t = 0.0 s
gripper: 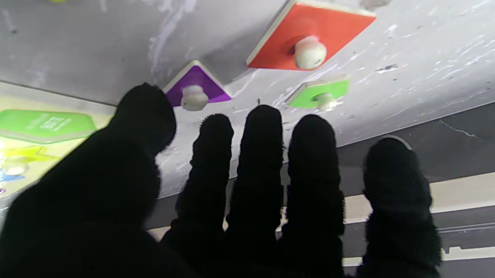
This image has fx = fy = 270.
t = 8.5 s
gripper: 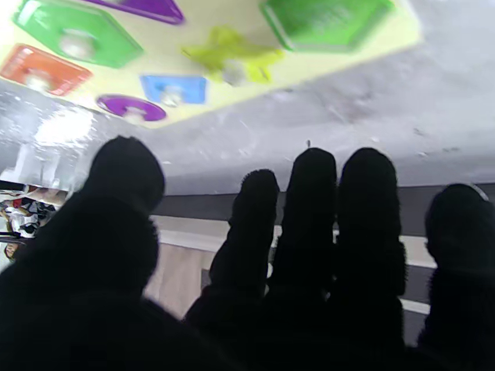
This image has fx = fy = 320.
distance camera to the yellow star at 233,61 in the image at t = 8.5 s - 16 centimetres
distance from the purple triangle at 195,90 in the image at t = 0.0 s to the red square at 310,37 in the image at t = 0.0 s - 6 centimetres
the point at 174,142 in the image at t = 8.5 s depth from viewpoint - 32 centimetres
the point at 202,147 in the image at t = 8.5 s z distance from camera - 33 centimetres
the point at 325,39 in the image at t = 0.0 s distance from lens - 12 centimetres
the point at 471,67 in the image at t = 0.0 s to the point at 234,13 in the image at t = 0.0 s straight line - 21 centimetres
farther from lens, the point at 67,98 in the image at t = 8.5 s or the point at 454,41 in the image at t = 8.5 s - The point at 67,98 in the image at t = 8.5 s
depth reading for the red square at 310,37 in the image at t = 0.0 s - 11 centimetres
